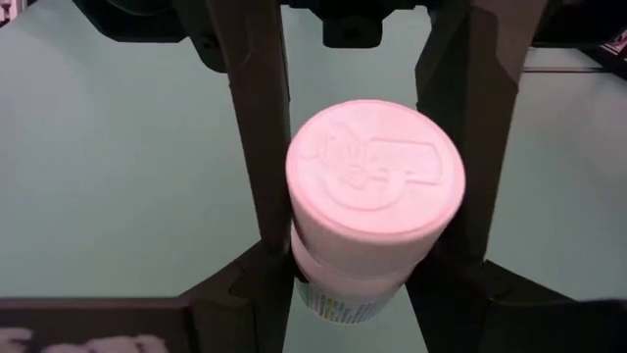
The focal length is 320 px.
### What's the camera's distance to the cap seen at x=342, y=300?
Close to 8 centimeters.

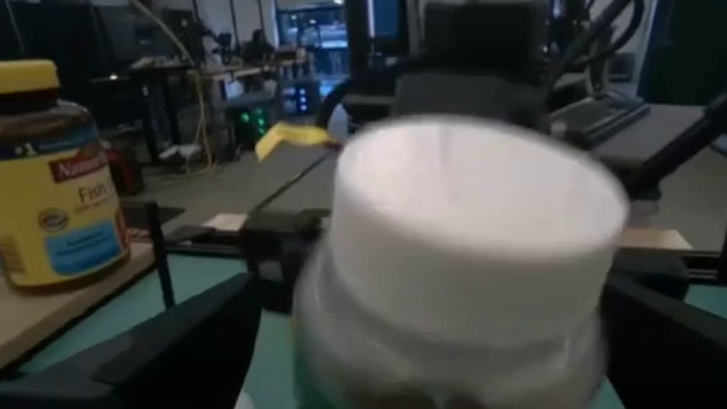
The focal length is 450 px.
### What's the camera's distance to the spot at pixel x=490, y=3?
Close to 20 centimeters.

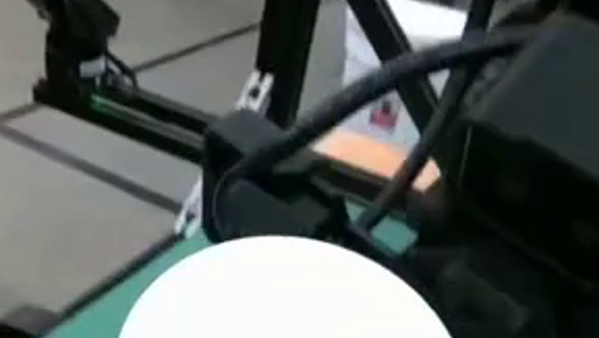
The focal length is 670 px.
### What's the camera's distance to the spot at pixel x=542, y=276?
Close to 17 centimeters.

